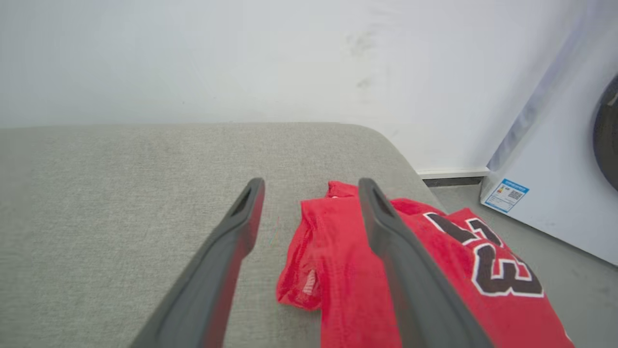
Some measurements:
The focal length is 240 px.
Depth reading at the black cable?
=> I can't see the black cable here.
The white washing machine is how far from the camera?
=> Depth: 65 cm.
